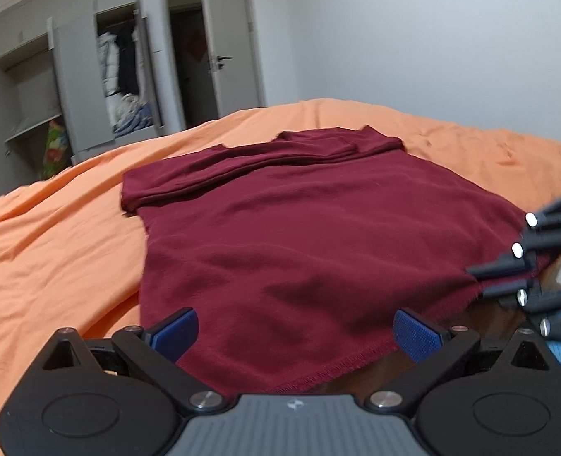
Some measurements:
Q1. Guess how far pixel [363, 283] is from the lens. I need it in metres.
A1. 0.179 m

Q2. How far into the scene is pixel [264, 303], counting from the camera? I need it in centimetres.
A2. 18.4 cm

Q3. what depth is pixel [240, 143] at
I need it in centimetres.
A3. 60.9 cm

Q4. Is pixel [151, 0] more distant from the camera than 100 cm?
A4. Yes

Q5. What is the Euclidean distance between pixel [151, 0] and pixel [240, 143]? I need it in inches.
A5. 105.9 in

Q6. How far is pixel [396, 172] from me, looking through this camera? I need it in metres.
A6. 0.338 m

